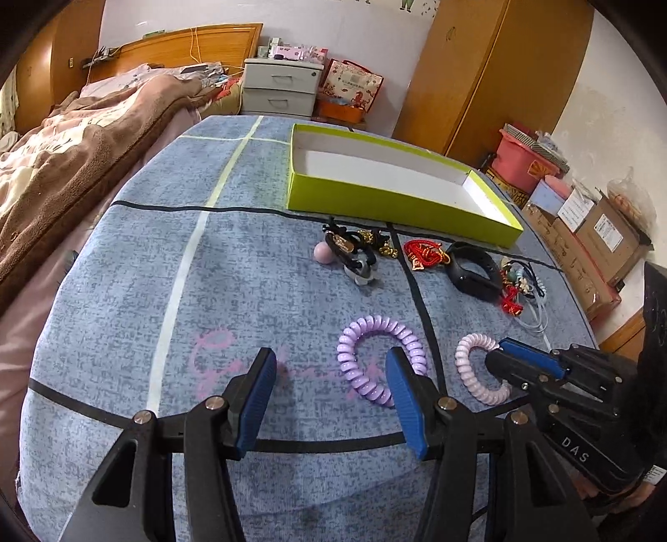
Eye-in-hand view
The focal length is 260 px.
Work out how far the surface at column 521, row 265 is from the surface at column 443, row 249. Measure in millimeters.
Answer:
roughly 132 millimeters
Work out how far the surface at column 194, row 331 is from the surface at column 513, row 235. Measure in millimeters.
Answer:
roughly 330 millimeters
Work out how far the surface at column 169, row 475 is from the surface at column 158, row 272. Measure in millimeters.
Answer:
roughly 122 millimeters
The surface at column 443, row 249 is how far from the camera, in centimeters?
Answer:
It's roughly 21.9 centimeters from the lens.
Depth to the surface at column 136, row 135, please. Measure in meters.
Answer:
0.400 meters.
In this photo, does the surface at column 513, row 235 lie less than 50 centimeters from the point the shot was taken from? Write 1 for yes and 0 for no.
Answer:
1
